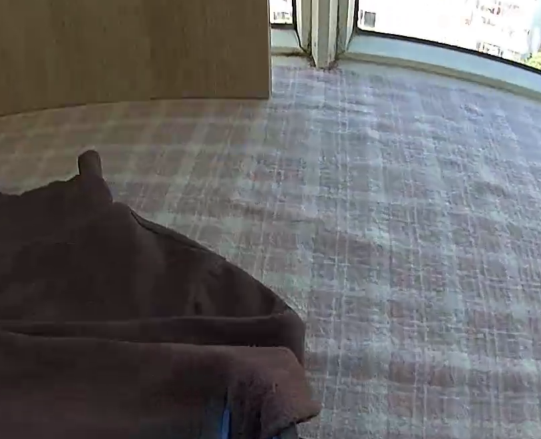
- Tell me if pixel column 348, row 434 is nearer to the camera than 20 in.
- Yes.
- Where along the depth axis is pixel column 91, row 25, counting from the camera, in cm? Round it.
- 35 cm.
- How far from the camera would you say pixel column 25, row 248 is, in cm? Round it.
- 26 cm.
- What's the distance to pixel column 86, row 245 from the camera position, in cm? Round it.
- 25 cm.
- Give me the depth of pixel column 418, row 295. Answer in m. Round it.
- 0.24 m.
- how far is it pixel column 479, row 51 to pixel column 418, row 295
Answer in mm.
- 376 mm.
